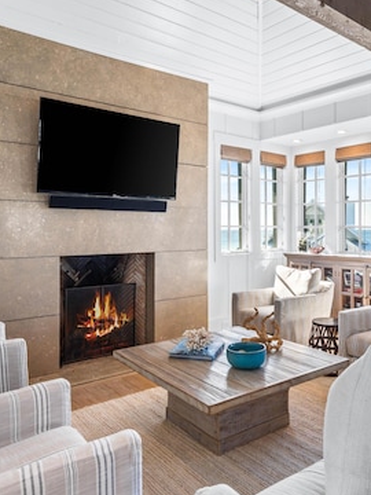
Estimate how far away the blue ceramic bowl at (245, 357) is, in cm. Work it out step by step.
Endpoints: (225, 355), (266, 355)
True size ≈ 23.7 cm
Apparent size = 266 − 225 = 41 px
Focal length ≈ 450 px
Distance from the camera = focal length × true size / apparent size = 450 × 23.7 / 41 = 260.1 cm
